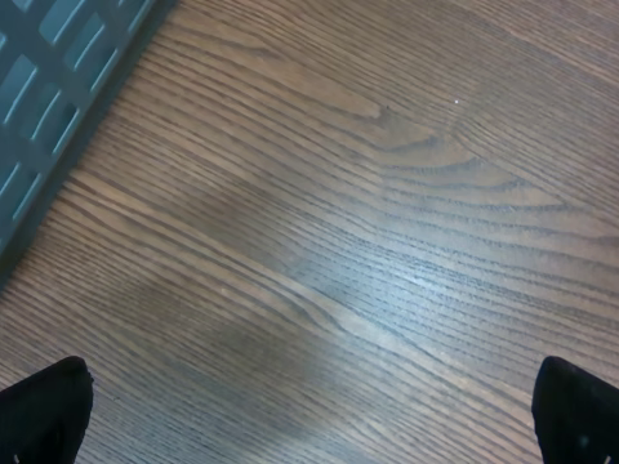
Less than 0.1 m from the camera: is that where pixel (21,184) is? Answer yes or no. No.
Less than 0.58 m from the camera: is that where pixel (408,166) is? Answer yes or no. Yes.
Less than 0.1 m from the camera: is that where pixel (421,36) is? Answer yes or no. No.
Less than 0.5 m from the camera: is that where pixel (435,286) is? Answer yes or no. Yes.
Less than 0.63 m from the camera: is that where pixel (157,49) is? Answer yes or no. Yes.
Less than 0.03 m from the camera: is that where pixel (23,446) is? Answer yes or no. No.
